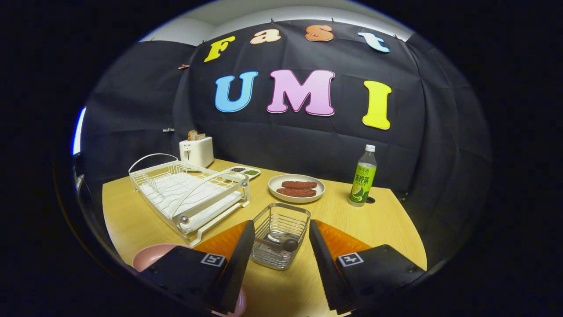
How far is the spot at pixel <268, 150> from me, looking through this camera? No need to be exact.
732 millimeters
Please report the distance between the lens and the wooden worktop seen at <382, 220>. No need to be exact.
302 millimeters
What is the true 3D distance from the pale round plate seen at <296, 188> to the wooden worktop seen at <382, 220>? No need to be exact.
301 millimeters
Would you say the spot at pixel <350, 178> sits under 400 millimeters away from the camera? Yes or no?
no
